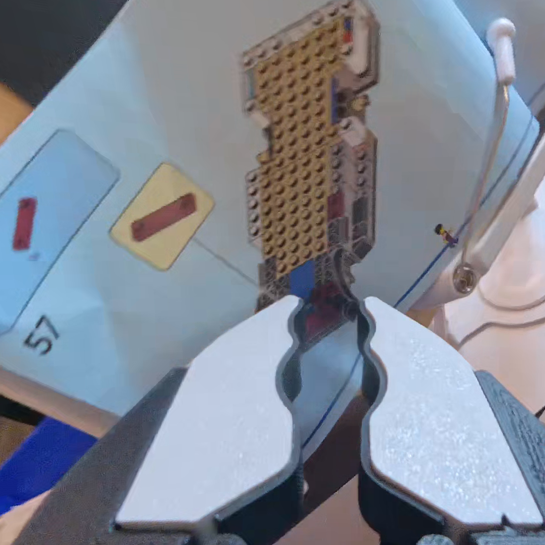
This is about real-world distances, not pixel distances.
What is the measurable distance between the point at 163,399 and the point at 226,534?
3.5 centimetres

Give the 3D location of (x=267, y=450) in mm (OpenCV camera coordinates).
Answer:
(-1, 34, 72)

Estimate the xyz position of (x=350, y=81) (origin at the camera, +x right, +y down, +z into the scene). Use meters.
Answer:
(0.027, -0.059, 0.137)

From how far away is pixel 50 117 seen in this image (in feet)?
0.42

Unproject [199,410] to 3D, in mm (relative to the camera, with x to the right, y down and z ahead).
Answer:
(-14, 29, 83)

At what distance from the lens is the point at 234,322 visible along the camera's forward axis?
13.9cm

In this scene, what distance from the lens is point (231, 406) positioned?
0.08 m

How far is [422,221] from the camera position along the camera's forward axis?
148mm

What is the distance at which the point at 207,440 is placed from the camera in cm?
7.5

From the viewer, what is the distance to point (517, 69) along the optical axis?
6.32 inches

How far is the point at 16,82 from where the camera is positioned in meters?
0.14

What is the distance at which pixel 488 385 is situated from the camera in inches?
3.22

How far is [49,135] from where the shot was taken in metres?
0.13

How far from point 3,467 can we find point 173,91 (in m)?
0.53
